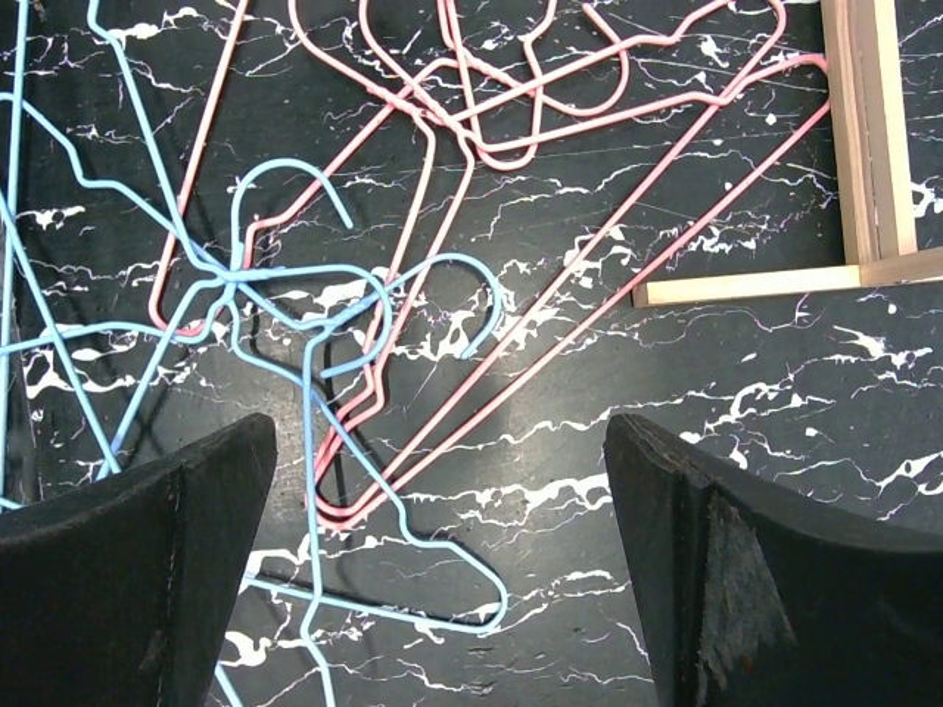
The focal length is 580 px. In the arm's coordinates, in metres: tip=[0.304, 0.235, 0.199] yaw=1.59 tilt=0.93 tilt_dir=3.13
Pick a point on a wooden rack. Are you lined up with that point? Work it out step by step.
Wooden rack: at (881, 257)
Where the gripper would land if lowered vertically: (434, 403)
Offset right in the picture ≈ 0.246 m
Offset up in the picture ≈ 0.081 m
Picture right, in the arm's axes = (cos(yaw), sin(yaw)) = (cos(1.59), sin(1.59)) = (-0.019, 1.000)
Picture up, in the arm's axes = (-sin(yaw), cos(yaw)) = (-1.000, -0.019)
Move = offset right × picture right + offset up × picture up = 0.246 × (-0.019, 1.000) + 0.081 × (-1.000, -0.019) = (-0.086, 0.244) m
Goal = tip + move = (0.304, 0.235) + (-0.086, 0.244) = (0.218, 0.479) m
Length of the move = √((-0.086)² + 0.244²) = 0.259 m
Lined up (within 0.02 m)? 0.259 ≥ 0.02, so no
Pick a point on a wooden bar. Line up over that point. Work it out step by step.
Wooden bar: at (722, 287)
Where the gripper would land if lowered vertically: (434, 403)
Offset right in the picture ≈ 0.158 m
Offset up in the picture ≈ 0.064 m
Picture right, in the arm's axes = (cos(yaw), sin(yaw)) = (cos(1.59), sin(1.59)) = (-0.019, 1.000)
Picture up, in the arm's axes = (-sin(yaw), cos(yaw)) = (-1.000, -0.019)
Move = offset right × picture right + offset up × picture up = 0.158 × (-0.019, 1.000) + 0.064 × (-1.000, -0.019) = (-0.067, 0.157) m
Goal = tip + move = (0.304, 0.235) + (-0.067, 0.157) = (0.237, 0.392) m
Length of the move = √((-0.067)² + 0.157²) = 0.171 m
Lined up before moving (within 0.02 m)? 0.171 ≥ 0.02, so no
